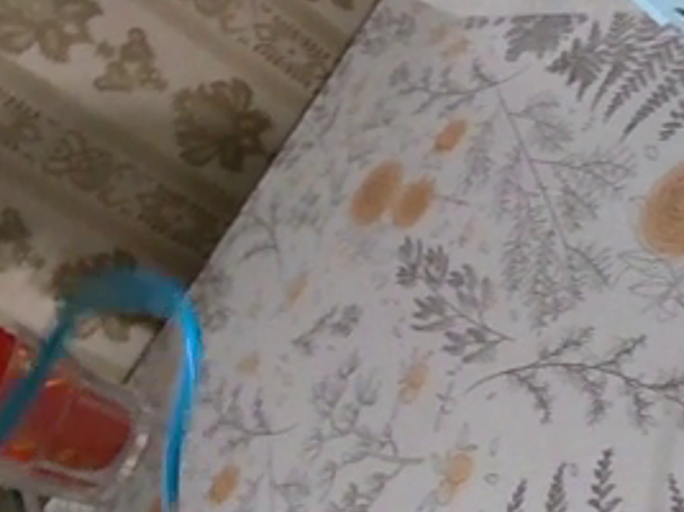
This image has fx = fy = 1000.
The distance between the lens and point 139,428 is 23.8 inches.
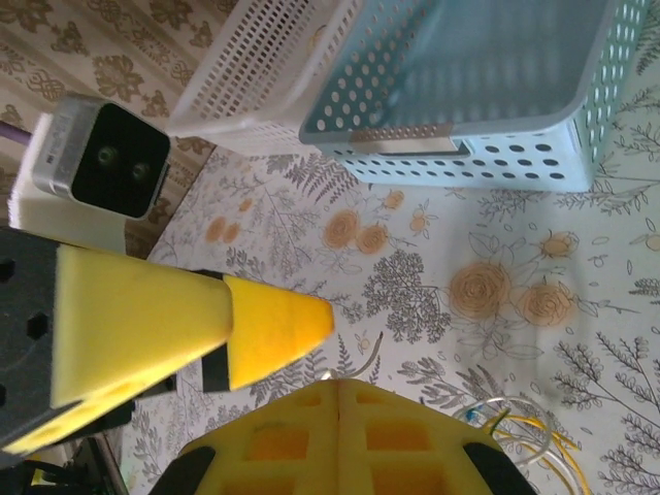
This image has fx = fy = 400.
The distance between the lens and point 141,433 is 16.5 inches.
